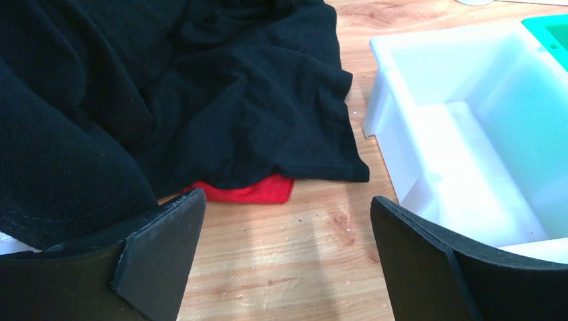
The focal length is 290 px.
> Which one's nearer, the spot at (x=288, y=63) or the spot at (x=378, y=53)?
the spot at (x=378, y=53)
> What's the camera depth reading for the spot at (x=187, y=103)? Use centimetres.
25.5 cm
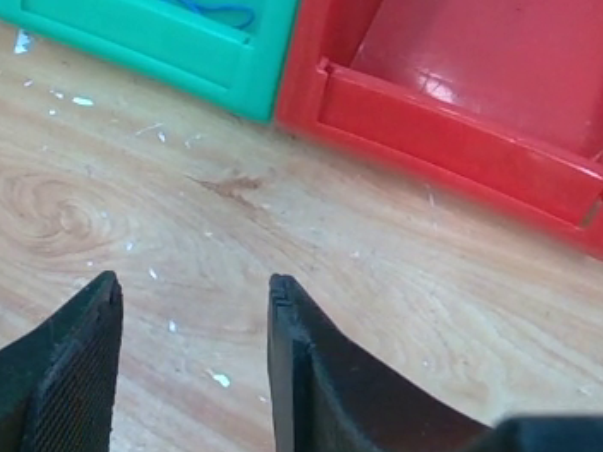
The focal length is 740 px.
> What's the camera depth reading for the spot at (x=309, y=98)? Use centimetres.
24.2 cm
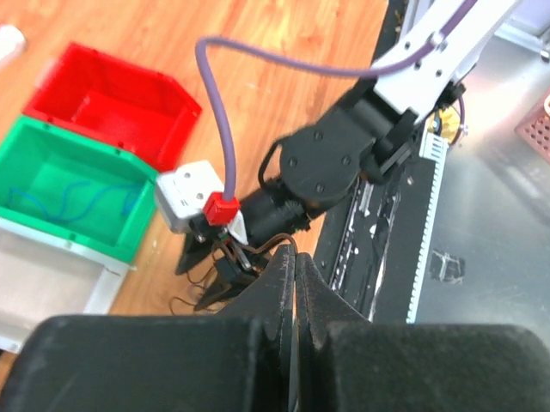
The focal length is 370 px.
> What's the camera depth reading for the spot at (x=273, y=112)? Use centimetres.
59.6 cm
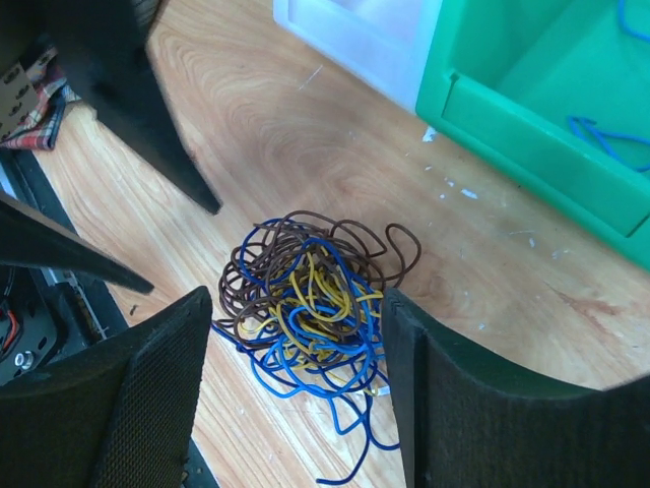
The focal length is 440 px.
> What's the camera depth reading for the spot at (x=393, y=350)? Use centimetres.
11.7 cm
